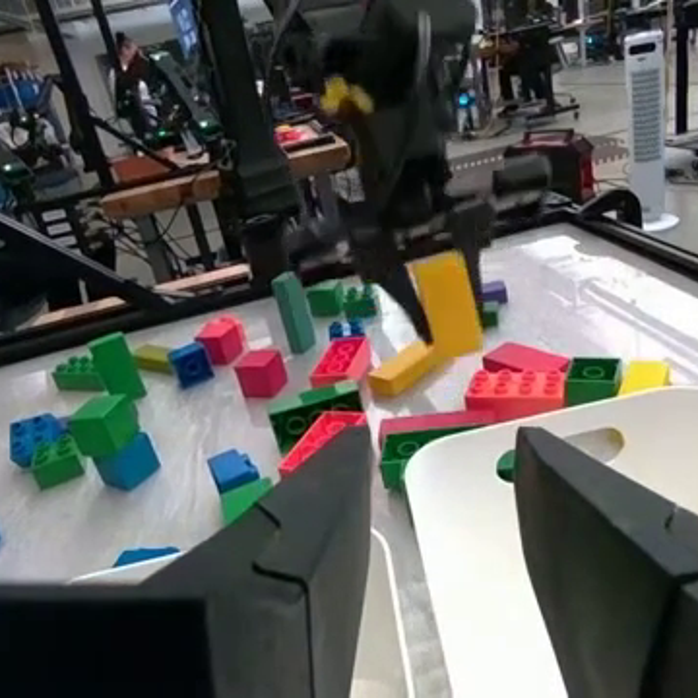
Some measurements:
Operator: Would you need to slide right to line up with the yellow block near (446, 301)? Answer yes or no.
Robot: yes
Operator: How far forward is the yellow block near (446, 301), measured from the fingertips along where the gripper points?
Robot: roughly 0.282 m
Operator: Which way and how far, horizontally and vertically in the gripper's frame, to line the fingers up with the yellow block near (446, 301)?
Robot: right 0.030 m; down 0.054 m
